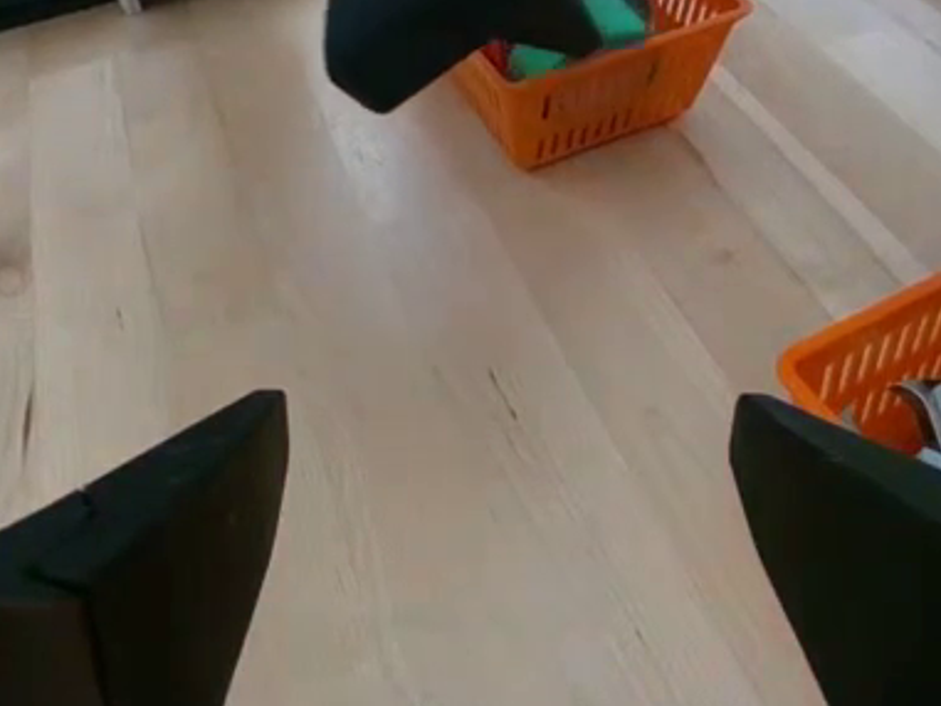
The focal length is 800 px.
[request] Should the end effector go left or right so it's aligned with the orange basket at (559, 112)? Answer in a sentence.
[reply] Relative to my fingers, the orange basket at (559, 112) is on my right.
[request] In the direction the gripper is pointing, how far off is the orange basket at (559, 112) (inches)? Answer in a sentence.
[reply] The gripper's remaining advance to be level with the orange basket at (559, 112) is 9.1 in.
